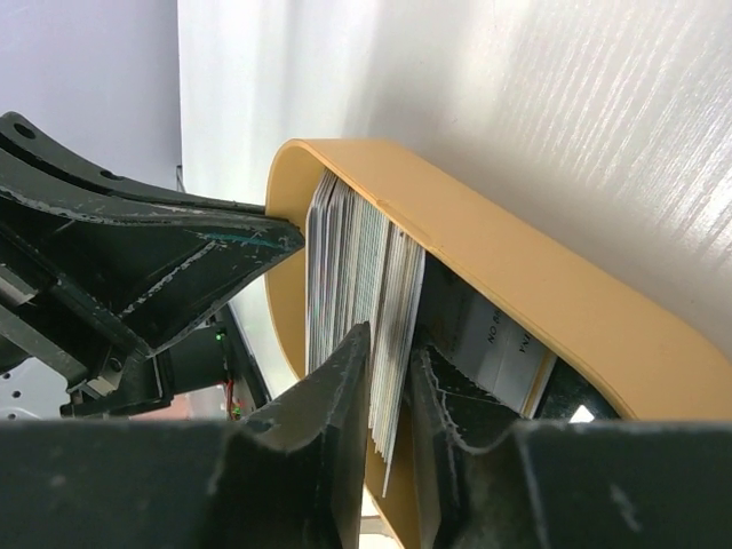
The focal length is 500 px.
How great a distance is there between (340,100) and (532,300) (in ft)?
0.584

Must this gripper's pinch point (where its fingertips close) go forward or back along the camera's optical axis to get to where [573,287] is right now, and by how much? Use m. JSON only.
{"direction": "back", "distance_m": 0.042}

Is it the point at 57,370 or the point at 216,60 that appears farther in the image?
the point at 216,60

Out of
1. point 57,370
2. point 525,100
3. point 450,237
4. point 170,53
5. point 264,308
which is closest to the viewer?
point 450,237

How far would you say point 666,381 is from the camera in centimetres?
8.6

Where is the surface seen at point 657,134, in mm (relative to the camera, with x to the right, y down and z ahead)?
(67, -32, 109)

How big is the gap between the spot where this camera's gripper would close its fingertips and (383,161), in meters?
0.055

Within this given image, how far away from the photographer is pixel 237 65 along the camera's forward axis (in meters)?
0.387

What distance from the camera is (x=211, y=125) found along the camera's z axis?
1.614ft

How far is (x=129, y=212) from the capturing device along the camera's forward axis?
189 millimetres

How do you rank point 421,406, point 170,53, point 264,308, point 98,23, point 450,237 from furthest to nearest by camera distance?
point 170,53 → point 98,23 → point 264,308 → point 450,237 → point 421,406

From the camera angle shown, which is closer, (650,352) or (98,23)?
(650,352)

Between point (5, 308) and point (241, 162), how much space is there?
0.260 metres

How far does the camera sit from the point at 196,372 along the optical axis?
0.496 m

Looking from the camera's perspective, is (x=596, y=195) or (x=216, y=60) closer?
(x=596, y=195)

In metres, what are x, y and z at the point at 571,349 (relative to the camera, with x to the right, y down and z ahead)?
(0.037, 0.013, 0.087)

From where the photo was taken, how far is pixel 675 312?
0.363 feet

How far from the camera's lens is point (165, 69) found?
61.9 cm

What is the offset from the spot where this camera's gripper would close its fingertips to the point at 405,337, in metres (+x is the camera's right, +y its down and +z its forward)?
(0.005, 0.002, 0.000)

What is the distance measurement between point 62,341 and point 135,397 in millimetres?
289

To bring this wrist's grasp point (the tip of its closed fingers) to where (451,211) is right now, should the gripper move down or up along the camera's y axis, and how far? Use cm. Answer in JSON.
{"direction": "up", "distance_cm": 3.5}

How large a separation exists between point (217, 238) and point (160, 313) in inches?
1.66

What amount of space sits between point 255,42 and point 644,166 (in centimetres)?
30.2

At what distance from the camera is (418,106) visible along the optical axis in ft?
0.618

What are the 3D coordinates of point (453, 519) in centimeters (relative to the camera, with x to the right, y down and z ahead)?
(1.0, 2.9, 5.7)

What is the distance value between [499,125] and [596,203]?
4.3 centimetres

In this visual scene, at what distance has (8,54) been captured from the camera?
1.794ft
